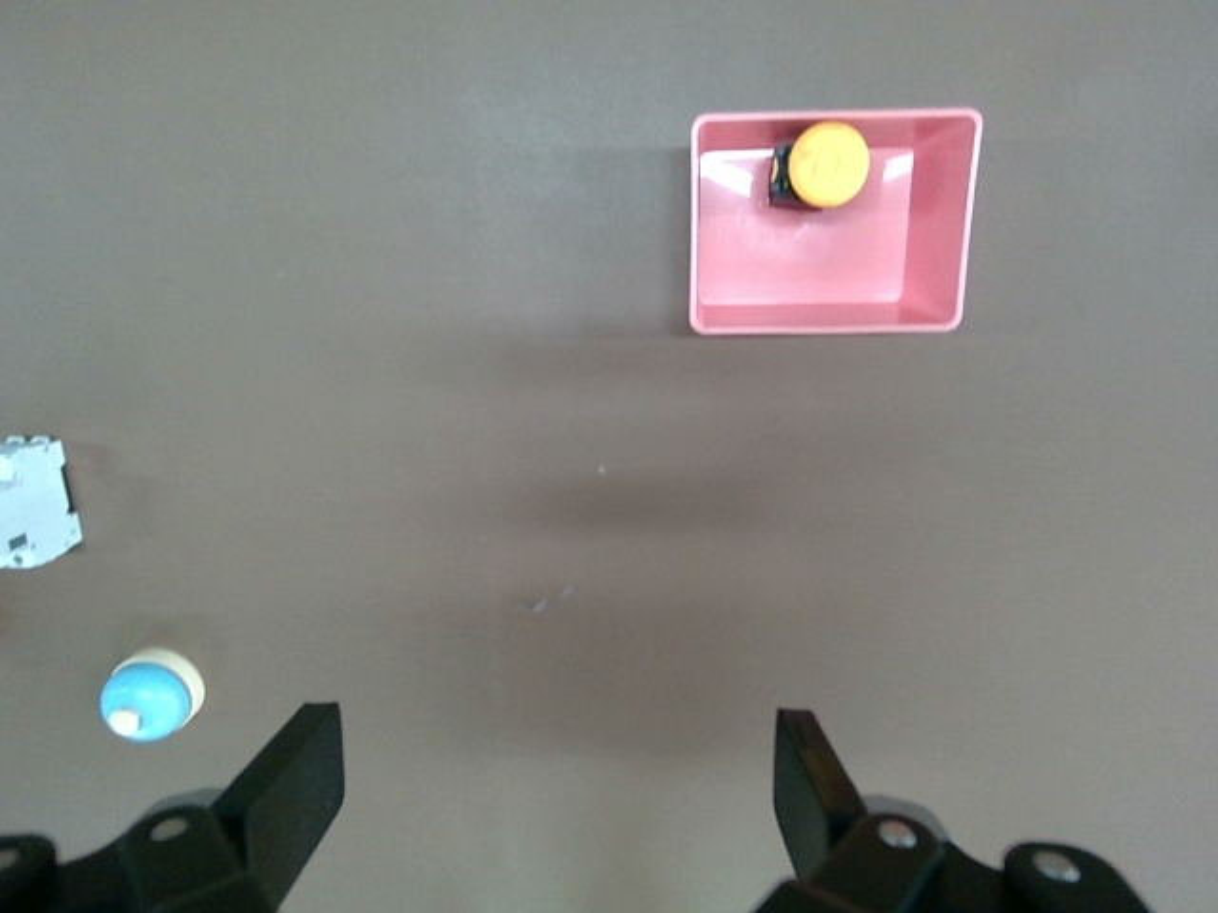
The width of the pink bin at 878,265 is 15 centimetres.
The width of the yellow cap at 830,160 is 4 centimetres.
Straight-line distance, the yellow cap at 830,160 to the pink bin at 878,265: 11 centimetres.
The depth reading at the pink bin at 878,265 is 45 centimetres.
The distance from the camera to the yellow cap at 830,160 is 36 centimetres.
